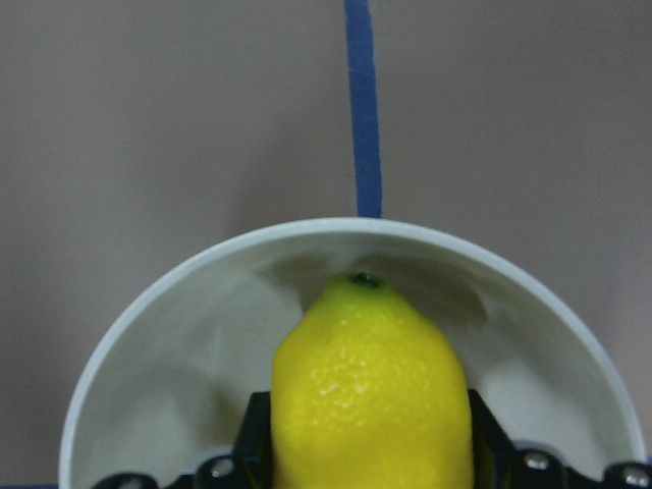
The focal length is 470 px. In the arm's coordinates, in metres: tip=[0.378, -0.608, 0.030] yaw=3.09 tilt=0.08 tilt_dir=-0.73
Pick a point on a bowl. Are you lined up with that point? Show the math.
Bowl: pixel (170, 376)
Where the gripper would land: (362, 415)
Error right in the picture ≈ -0.064 m
Error up in the picture ≈ 0.016 m
Picture right, in the arm's axes = (cos(yaw), sin(yaw)) = (cos(3.09), sin(3.09)) = (-0.999, 0.052)
Picture up, in the arm's axes = (-sin(yaw), cos(yaw)) = (-0.052, -0.999)
Move = error right × picture right + error up × picture up = -0.064 × (-0.999, 0.052) + 0.016 × (-0.052, -0.999) = (0.063, -0.019) m
Goal = tip + move = (0.378, -0.608) + (0.063, -0.019) = (0.441, -0.627) m
Length of the move = √(0.063² + (-0.019)²) = 0.066 m
Lined up (within 0.02 m)? 0.066 ≥ 0.02, so no
